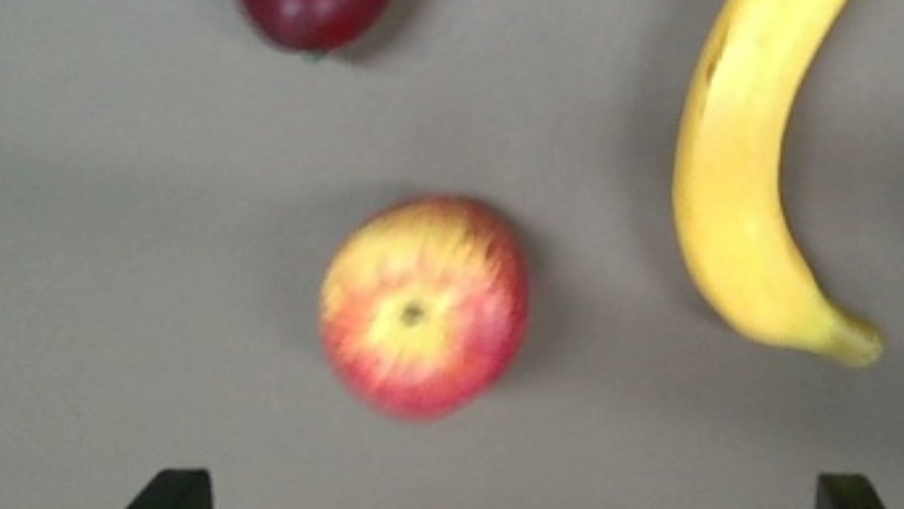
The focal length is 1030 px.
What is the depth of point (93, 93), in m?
0.40
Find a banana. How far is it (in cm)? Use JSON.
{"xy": [747, 265], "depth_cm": 35.6}
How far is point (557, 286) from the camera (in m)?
0.40
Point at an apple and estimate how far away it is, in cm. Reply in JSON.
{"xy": [425, 288], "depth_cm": 33.8}
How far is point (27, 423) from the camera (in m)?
0.42
